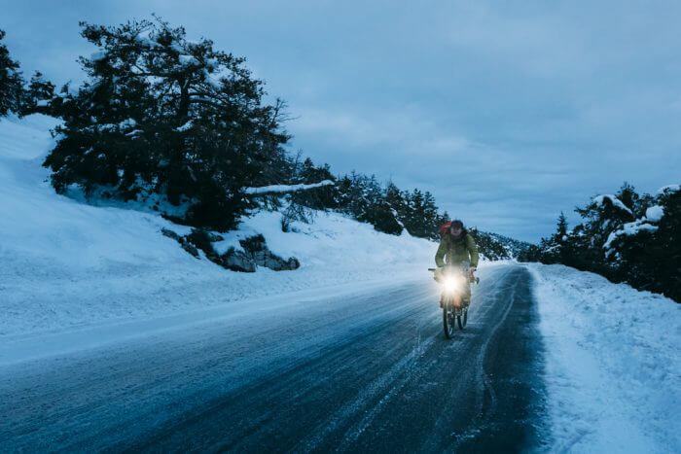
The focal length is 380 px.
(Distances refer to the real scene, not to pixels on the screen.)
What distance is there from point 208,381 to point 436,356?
3.36 metres

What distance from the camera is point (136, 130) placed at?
16.6 m

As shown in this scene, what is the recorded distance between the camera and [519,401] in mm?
4195

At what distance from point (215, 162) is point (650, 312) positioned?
15725 mm

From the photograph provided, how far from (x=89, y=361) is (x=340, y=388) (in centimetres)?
367

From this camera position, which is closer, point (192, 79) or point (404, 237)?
point (192, 79)

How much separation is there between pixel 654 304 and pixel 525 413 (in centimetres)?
816

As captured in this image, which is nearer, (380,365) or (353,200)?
(380,365)

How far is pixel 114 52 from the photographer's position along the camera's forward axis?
17.3m

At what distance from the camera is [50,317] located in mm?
7953

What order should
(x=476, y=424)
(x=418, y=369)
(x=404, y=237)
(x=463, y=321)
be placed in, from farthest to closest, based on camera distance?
(x=404, y=237), (x=463, y=321), (x=418, y=369), (x=476, y=424)

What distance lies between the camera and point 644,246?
15.7m

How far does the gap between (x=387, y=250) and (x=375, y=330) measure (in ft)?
108

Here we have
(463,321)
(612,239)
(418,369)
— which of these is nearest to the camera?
(418,369)

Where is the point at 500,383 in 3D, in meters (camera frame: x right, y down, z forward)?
(2.00, 1.96, 4.79)

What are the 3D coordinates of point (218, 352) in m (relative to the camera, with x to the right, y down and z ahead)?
(-1.85, 1.90, 5.80)

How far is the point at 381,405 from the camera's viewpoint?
396 centimetres

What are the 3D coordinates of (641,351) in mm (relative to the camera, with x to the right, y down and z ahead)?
(4443, 1837, 5660)

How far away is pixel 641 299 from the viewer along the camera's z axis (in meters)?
10.4

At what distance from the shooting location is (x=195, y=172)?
1761cm

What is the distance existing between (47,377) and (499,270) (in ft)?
122

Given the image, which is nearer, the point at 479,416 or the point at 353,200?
the point at 479,416

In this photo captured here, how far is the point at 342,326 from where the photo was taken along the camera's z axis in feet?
26.1
